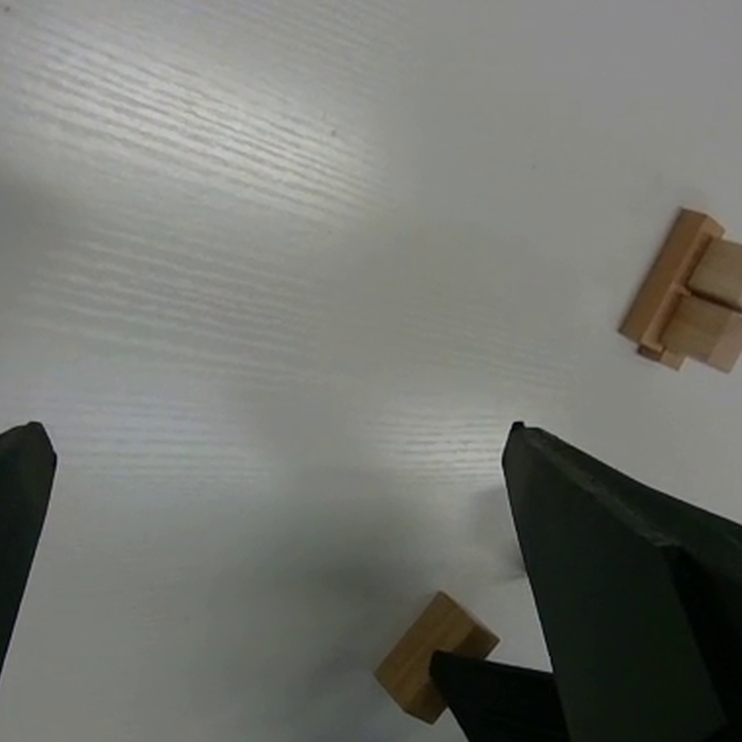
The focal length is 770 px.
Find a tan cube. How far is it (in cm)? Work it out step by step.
Position in the image: (446, 627)
Edge pixels: (399, 703), (470, 615)
Size in the image = √((470 − 399)² + (703 − 615)²) = 113 px
Physical size ≈ 6.0 cm
Distance = focal length × physical size ÷ size in the image = 770 × 6.0 ÷ 113 = 40.9 cm
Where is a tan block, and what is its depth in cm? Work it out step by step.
Position in the image: (705, 332)
Edge pixels: (696, 359), (717, 306)
Size in the image = √((717 − 696)² + (359 − 306)²) = 57 px
Physical size ≈ 2.9 cm
Distance = focal length × physical size ÷ size in the image = 770 × 2.9 ÷ 57 = 39.2 cm
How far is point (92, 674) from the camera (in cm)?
31.4
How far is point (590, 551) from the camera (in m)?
0.10
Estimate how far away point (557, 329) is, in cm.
39.0
